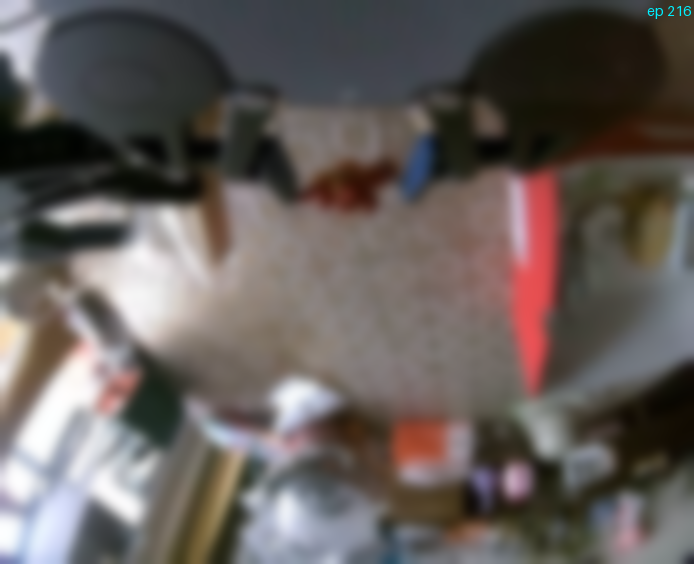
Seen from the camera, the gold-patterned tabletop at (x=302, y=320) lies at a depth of 38 centimetres.
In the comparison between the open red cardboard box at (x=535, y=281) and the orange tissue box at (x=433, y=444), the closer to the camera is the open red cardboard box.
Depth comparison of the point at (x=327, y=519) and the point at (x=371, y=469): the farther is the point at (x=371, y=469).
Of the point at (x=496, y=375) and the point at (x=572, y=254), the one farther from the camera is the point at (x=496, y=375).
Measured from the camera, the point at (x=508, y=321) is 33 centimetres away.
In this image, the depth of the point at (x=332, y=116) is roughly 23 centimetres.
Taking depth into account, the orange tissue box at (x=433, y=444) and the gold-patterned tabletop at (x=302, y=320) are 29 centimetres apart.
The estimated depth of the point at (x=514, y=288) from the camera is 29 centimetres.
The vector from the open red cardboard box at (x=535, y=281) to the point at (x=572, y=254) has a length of 5 centimetres.
